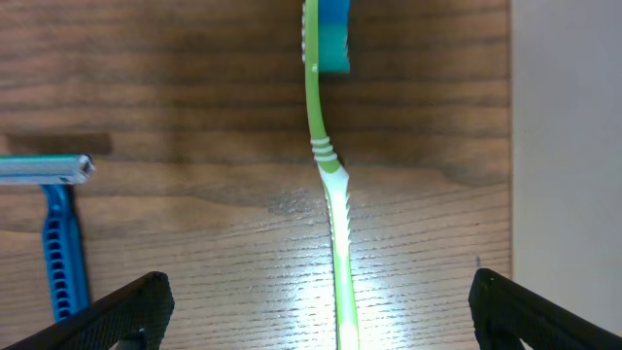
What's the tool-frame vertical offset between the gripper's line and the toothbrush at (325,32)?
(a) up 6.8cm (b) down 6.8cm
a
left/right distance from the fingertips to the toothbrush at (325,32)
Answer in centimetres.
Right 0.5cm.
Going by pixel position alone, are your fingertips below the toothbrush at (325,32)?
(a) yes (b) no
a
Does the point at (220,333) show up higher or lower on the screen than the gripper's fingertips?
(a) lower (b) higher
a
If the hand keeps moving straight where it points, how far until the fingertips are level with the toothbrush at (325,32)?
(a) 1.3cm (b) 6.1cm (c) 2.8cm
b
